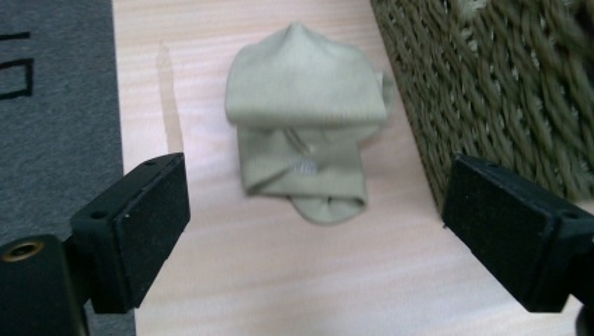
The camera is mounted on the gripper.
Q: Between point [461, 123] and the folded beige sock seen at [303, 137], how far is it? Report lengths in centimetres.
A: 8.6 cm
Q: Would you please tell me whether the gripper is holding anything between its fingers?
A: No, the gripper's fingers are open and empty.
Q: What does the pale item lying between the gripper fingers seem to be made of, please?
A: Soft fabric
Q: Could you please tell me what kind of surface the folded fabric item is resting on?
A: A pale, wood-look tabletop
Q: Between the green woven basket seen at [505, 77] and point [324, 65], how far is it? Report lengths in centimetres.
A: 8.1 cm
